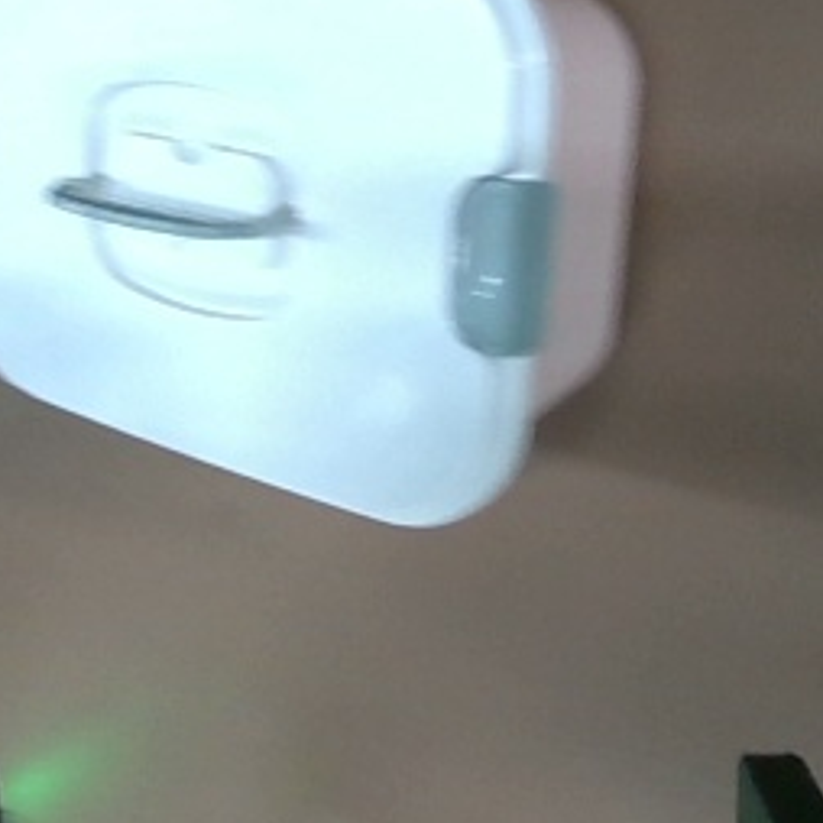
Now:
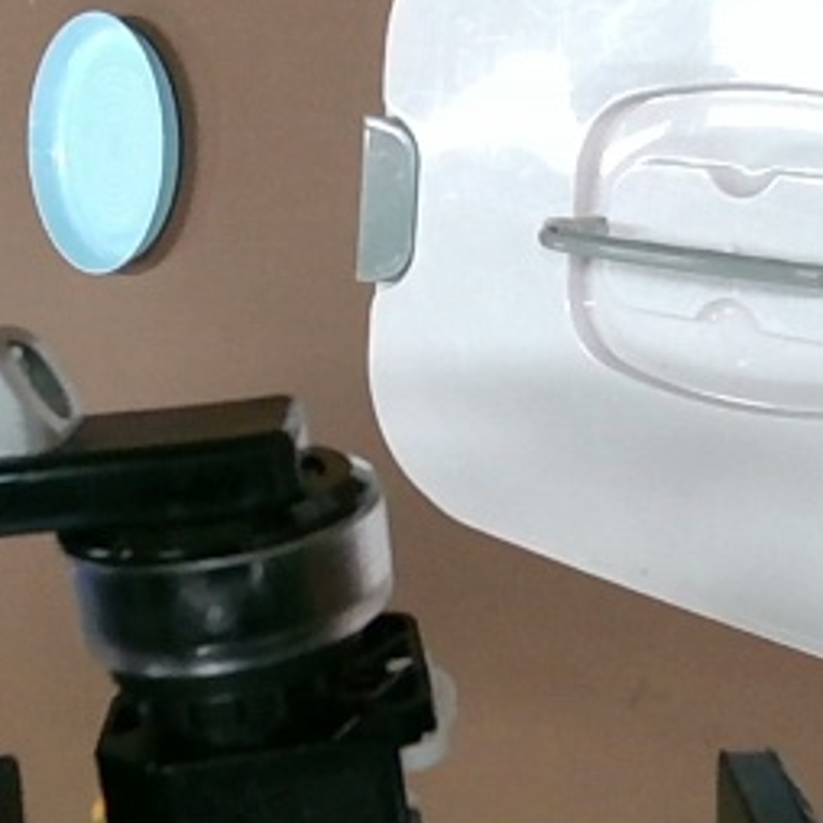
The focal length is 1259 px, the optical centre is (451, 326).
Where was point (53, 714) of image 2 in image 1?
out of view
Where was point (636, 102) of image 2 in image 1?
[119, 89]
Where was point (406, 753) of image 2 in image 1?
moved
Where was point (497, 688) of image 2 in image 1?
[121, 515]
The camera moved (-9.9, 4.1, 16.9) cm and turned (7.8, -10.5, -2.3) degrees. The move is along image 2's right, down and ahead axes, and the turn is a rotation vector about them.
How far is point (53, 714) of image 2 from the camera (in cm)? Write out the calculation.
Match in image 1: out of view, so can't triangulate
Estimated depth ≈ 104.4 cm
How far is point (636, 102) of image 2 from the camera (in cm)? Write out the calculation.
Match in image 1: (119, 89)
Lens distortion: small
Corrected for the turn = (119, 89) rotated by (-7.8, 10.5, 2.3) degrees = (366, 260)
Parallax in x = 366 - 636 = -270 px
Pixels from centre = 366 - 451 = -85 px
Depth = (focal length · move right - pixels from centre · move ahead) / parallax = (1259 · (-9.9) - (-85) · 16.9) / (-270) = (-12464.1 - (-1436.5)) / (-270) = -11027.6 / (-270) = 40.8 cm
